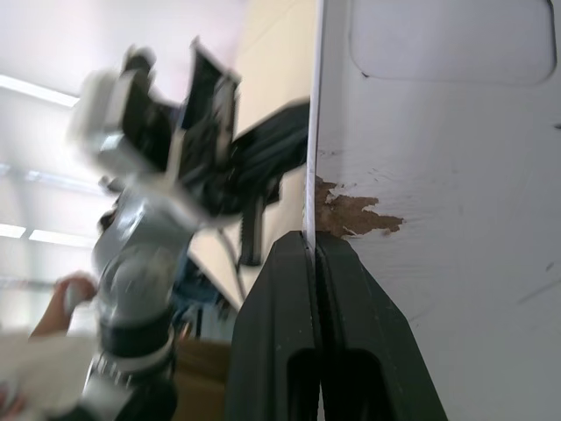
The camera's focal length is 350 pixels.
Operator: What's the 3D distance pixel (419, 314) to pixel (365, 32) in centimetres? Leave out the unit.
Robot: 10.3
Operator: When you look at this picture and think about how far things are from the camera, which would you say is nearer, pixel (474, 143) or pixel (110, 388)?
Robot: pixel (474, 143)
Operator: Is pixel (365, 32) more distant from the camera than 9 centimeters? (yes/no)
Robot: Yes.
Operator: Pixel (440, 279) and pixel (474, 143): distance in centimetres? Leave out the unit.
Robot: 5.3
Operator: How much distance lies between pixel (131, 388) and pixel (110, 388), point to point in centimetres? Leave out the unit.
Robot: 1.4
Operator: Estimate how far from the lens pixel (419, 314) is. Measure in centimetres. Leave out the unit.
Robot: 10.2
Operator: what is distance of pixel (113, 129) to the camera
Measure in centimetres. Leave out the unit.
Robot: 14.2
Operator: Find the distance between pixel (440, 279) and the camera. Measure in centimetres. Leave out the unit.
Robot: 10.6
